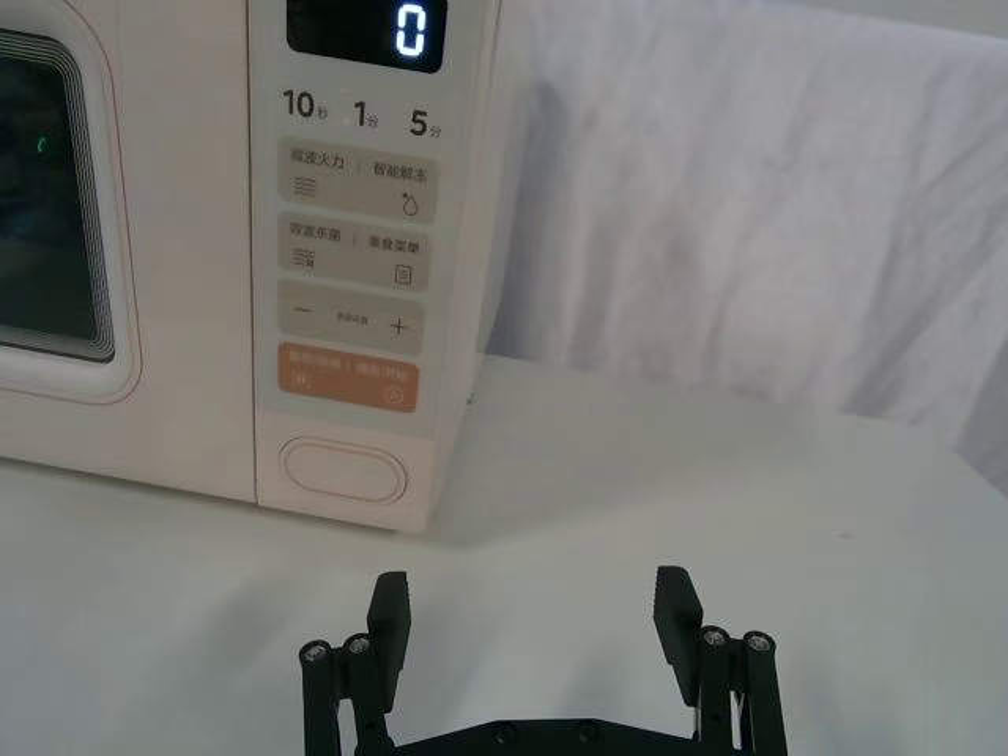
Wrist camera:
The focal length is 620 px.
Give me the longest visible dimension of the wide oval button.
5.6 centimeters.
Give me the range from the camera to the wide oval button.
27.4 centimeters.
